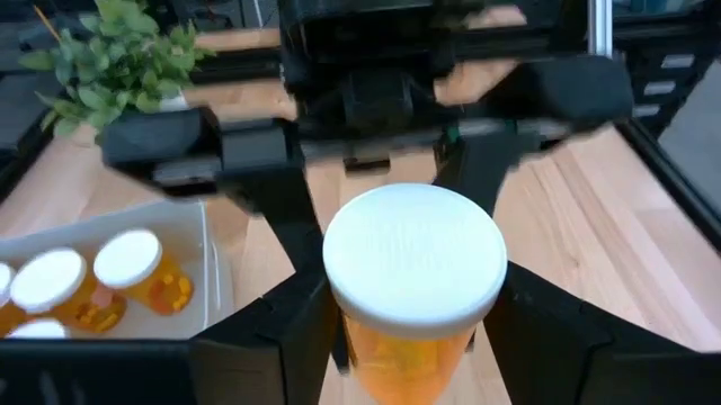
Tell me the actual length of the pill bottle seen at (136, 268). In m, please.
0.076 m
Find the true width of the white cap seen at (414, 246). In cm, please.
4.4 cm
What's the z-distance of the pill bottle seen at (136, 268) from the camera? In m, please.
0.256 m
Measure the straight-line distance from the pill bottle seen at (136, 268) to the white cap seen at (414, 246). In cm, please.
24.1 cm
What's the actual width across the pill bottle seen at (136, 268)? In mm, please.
46 mm
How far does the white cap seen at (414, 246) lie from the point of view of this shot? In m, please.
0.092 m
